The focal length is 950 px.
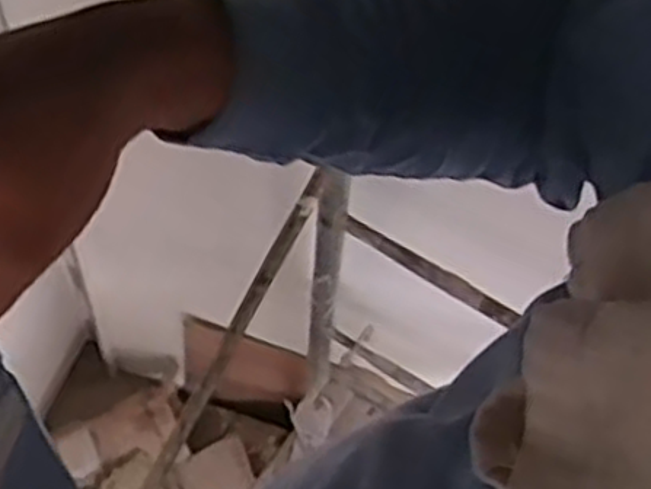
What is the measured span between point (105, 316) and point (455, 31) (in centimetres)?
172.9

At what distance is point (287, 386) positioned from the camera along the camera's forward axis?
2048 mm

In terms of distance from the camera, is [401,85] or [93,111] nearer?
[93,111]

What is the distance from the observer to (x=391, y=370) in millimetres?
1494

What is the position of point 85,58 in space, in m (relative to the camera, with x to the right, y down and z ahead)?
(-0.074, -0.057, 0.291)

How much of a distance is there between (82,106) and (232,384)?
193.9cm

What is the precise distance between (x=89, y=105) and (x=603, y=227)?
0.519 feet

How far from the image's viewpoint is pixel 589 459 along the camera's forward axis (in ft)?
0.834

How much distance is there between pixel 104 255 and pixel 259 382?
0.488 meters

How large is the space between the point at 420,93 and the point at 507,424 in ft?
0.491

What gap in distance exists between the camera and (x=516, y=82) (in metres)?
0.382

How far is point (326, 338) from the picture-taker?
1.553 m

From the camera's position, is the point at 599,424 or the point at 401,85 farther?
the point at 401,85

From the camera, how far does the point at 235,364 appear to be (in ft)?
6.673

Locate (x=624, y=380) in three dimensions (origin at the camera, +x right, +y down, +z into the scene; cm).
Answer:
(7.5, 3.4, 24.4)

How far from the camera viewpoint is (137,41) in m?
0.304

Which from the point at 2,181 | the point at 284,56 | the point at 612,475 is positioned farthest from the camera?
the point at 284,56

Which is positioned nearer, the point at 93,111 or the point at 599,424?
the point at 599,424

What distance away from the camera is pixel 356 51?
0.364 metres

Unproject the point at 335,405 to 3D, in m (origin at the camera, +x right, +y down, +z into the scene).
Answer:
(0.015, 0.249, 1.468)

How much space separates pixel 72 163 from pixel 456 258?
95.0 centimetres

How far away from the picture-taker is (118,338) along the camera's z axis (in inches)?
83.32

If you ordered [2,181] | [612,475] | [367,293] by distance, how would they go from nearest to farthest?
[612,475], [2,181], [367,293]
